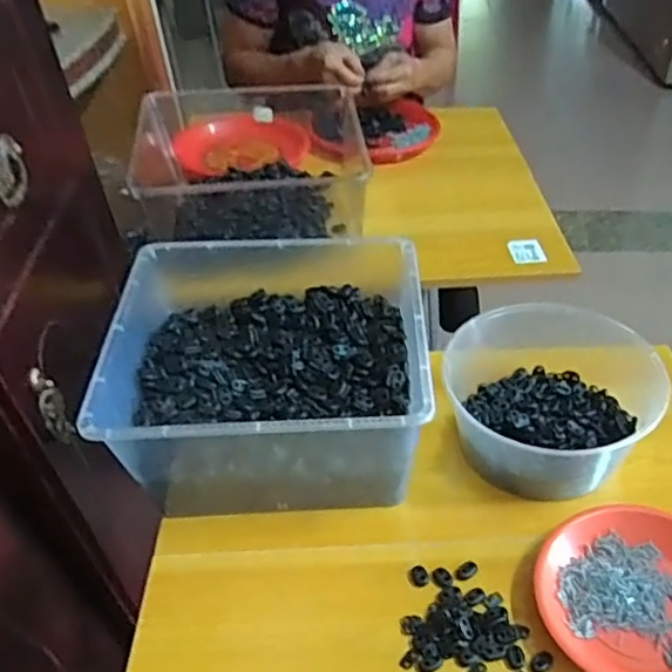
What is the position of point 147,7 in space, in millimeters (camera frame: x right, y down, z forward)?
(-412, -727, 1859)

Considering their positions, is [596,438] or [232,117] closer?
[596,438]

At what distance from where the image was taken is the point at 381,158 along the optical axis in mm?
1380

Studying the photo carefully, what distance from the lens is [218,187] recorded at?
1.18m

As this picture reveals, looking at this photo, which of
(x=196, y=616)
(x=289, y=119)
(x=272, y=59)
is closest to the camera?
(x=196, y=616)

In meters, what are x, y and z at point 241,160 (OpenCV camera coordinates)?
(-0.154, -0.293, 1.333)

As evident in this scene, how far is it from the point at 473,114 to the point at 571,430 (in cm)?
90.5

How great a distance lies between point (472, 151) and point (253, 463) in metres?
0.87

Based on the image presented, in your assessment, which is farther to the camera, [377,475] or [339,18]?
[339,18]

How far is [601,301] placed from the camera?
6.841 ft

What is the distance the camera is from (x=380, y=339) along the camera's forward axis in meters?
0.76

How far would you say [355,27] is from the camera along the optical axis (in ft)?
4.73

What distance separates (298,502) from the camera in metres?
0.67

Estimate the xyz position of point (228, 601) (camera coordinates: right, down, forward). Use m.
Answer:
(-0.097, 0.242, 0.596)

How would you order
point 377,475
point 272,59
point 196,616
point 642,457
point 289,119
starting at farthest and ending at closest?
point 272,59, point 289,119, point 642,457, point 377,475, point 196,616

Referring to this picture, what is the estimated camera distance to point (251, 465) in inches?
25.19

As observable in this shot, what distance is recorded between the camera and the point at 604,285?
2080mm

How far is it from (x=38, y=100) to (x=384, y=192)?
631 millimetres

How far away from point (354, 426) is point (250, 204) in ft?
2.09

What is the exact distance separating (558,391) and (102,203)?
60.5cm

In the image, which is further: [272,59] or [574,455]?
[272,59]

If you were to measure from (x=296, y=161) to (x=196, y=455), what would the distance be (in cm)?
80.5

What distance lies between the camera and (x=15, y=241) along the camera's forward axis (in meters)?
0.72
